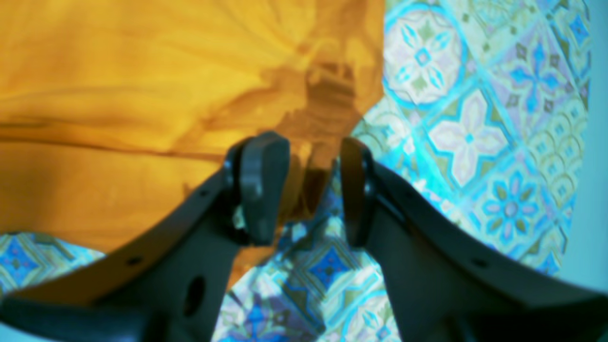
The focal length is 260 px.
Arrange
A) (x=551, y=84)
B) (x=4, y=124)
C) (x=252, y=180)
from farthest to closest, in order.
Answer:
1. (x=551, y=84)
2. (x=4, y=124)
3. (x=252, y=180)

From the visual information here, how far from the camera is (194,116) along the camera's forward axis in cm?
20.0

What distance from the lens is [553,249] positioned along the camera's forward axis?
284 mm

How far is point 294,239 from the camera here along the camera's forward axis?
0.737 ft

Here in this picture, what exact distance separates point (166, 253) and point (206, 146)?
6.10 inches

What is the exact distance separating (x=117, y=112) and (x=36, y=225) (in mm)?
99

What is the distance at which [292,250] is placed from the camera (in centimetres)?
22.5

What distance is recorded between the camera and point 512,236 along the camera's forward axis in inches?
10.62

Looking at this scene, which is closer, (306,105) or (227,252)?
(227,252)

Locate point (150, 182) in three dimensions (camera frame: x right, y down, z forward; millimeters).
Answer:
(-117, 7, 198)

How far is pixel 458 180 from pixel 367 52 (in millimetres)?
147

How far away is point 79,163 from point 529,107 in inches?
15.69

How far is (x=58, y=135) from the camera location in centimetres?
18.2

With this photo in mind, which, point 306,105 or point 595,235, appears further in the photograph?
point 595,235

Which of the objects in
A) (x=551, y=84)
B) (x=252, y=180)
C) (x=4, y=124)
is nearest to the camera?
(x=252, y=180)

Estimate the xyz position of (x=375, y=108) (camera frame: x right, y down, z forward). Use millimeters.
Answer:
(62, -56, 225)

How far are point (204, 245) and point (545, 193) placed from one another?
0.347 meters

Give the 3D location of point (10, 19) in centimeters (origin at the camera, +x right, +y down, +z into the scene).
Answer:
(-19.8, -10.4, 17.0)

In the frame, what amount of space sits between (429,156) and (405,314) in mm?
194

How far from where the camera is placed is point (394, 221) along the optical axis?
0.080 metres

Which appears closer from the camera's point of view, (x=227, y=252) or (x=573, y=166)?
(x=227, y=252)

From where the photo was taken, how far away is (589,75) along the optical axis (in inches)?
10.54

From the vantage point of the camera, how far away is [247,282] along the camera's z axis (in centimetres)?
22.0
